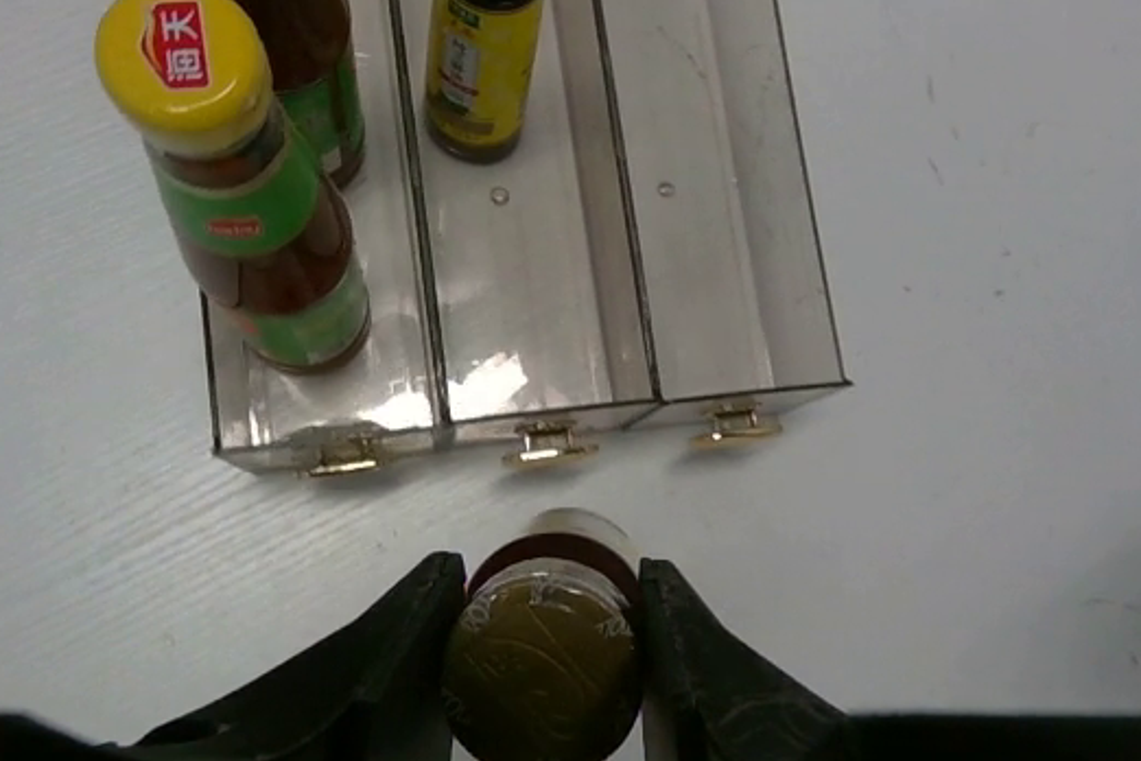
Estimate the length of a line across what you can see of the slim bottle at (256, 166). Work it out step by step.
Actual size ≈ 3.9 cm
Edges: (168, 211), (304, 142)
Apparent size = √((304 - 168)² + (211 - 142)²) = 153 px
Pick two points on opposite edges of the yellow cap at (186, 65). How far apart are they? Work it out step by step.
Actual size ≈ 3.2 cm
Edges: (114, 102), (254, 31)
Apparent size = √((254 - 114)² + (102 - 31)²) = 157 px
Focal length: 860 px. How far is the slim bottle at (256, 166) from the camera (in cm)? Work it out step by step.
Distance = focal length · actual size / apparent size = 860 · 3.9 / 153 = 21.9 cm
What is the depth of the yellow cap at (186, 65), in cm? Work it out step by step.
Distance = focal length · actual size / apparent size = 860 · 3.2 / 157 = 17.5 cm
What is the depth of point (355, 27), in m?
0.377
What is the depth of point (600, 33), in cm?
39.6
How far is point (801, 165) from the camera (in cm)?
35.4
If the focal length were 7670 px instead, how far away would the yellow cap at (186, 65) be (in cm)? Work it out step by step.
Distance = focal length · actual size / apparent size = 7670 · 3.2 / 157 = 156.3 cm
